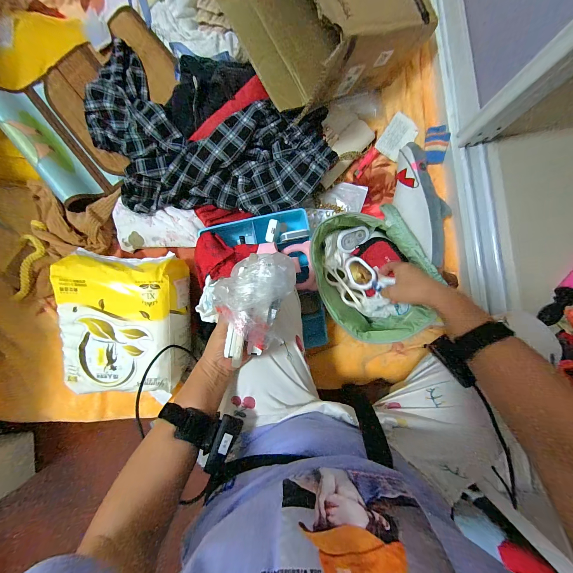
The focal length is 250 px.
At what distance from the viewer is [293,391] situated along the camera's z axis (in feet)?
1.352

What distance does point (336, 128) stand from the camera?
0.603 meters

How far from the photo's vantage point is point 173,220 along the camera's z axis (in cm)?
59.7

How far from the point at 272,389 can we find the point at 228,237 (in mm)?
340

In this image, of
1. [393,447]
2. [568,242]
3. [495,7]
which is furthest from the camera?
[568,242]

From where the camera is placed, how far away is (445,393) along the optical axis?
0.396 metres

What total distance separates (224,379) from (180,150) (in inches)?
19.35

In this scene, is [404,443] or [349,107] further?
[349,107]

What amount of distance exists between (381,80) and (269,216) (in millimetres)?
410

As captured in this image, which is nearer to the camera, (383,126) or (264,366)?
(264,366)

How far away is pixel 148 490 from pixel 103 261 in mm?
423

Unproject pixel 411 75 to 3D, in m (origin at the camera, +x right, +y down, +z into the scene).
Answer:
(0.313, -0.528, 0.628)

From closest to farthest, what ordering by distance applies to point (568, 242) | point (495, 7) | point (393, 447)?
point (393, 447), point (495, 7), point (568, 242)

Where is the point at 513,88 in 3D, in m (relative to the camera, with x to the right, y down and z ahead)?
(0.390, -0.341, 0.431)

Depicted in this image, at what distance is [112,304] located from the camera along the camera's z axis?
47.6 cm

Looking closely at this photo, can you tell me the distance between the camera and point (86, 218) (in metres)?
0.587

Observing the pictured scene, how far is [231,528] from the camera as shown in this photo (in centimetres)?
20.9

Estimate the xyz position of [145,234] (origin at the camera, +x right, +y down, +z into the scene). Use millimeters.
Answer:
(-344, -127, 610)

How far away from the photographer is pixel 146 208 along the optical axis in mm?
595

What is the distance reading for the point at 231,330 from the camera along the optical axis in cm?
32.2

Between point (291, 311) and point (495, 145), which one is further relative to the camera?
point (495, 145)

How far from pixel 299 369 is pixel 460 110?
67.5 cm

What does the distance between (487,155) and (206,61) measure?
65.7 cm
